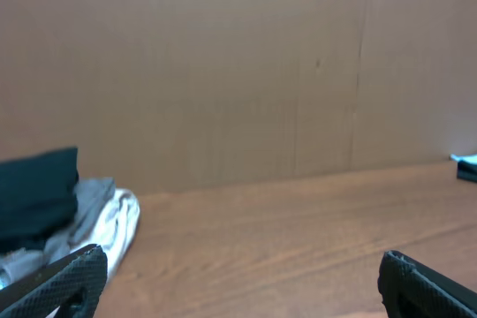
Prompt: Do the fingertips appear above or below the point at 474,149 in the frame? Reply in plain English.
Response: The fingertips appear below the point at 474,149 in the frame.

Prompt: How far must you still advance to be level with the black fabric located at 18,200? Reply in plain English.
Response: Depth-wise, along the approach, the black fabric located at 18,200 lies in front of the fingers by 20 cm.

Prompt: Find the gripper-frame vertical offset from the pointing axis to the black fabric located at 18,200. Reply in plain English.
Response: The up/down move of the end effector in its own frame that lines it up with the black fabric located at 18,200 is 11 cm down.

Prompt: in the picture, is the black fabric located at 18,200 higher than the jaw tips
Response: Yes.

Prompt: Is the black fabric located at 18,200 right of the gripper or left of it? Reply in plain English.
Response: The side of the gripper that the black fabric located at 18,200 is on is the left.

